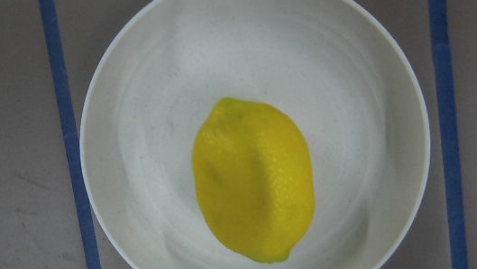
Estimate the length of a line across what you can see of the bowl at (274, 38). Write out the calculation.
Physical size: about 19.7 cm
Edge pixels: (80, 143), (429, 143)
Size in pixels = 429 - 80 = 349 px
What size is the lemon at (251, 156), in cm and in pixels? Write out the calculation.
Physical size: about 8.4 cm
Edge pixels: (247, 101), (259, 260)
Size in pixels = sqrt((259 - 247)^2 + (260 - 101)^2) = 159 px
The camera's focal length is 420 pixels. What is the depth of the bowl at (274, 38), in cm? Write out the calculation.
Depth = focal length * physical size / size in pixels = 420 * 19.7 / 349 = 23.7 cm
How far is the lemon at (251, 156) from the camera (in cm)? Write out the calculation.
Depth = focal length * physical size / size in pixels = 420 * 8.4 / 159 = 22.2 cm
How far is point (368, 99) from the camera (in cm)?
24.7
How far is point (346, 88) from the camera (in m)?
0.249
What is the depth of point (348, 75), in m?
0.247
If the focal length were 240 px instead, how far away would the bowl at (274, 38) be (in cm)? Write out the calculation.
Depth = focal length * physical size / size in pixels = 240 * 19.7 / 349 = 13.5 cm
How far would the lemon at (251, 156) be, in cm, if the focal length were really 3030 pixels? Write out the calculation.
Depth = focal length * physical size / size in pixels = 3030 * 8.4 / 159 = 160.1 cm
